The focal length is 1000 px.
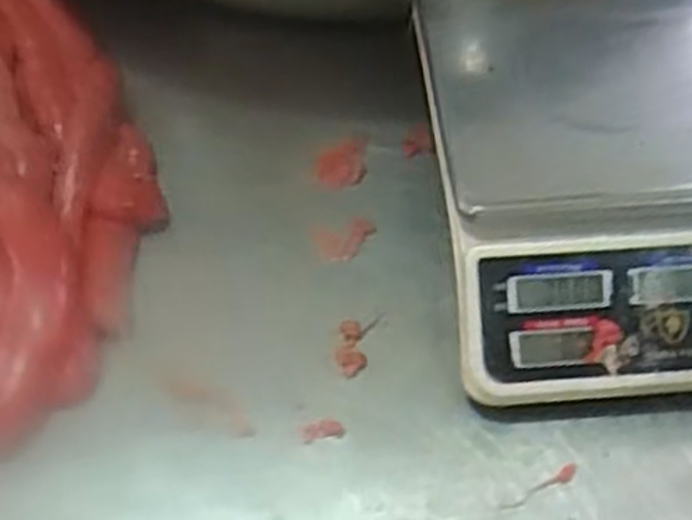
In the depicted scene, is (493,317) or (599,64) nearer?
(493,317)

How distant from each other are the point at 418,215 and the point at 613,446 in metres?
0.21

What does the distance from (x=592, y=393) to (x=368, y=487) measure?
0.484 feet

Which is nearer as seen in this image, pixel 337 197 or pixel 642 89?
pixel 642 89

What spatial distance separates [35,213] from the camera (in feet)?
2.34

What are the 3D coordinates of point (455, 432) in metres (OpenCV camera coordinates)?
(0.069, 0.108, 0.621)

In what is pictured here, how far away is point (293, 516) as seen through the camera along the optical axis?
0.59 meters

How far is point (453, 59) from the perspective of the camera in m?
0.68

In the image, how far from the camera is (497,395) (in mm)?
608

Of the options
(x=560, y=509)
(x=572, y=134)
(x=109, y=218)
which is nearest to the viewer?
(x=560, y=509)

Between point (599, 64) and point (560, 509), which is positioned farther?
point (599, 64)

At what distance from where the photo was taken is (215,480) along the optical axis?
605 mm

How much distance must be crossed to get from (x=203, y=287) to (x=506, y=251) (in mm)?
218

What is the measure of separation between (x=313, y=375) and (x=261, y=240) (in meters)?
0.12

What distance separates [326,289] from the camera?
2.284ft

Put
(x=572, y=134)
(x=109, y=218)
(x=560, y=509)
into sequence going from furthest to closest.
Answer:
1. (x=109, y=218)
2. (x=572, y=134)
3. (x=560, y=509)

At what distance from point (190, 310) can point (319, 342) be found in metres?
0.09

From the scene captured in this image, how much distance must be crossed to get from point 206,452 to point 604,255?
10.66 inches

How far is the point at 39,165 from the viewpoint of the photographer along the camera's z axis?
735mm

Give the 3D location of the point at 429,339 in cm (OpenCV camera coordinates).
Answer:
(5.5, 5.2, 66.1)

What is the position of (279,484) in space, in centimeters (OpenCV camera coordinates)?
(-4.0, 13.5, 60.2)

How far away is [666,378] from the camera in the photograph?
60.5cm

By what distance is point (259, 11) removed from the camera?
84.7 centimetres
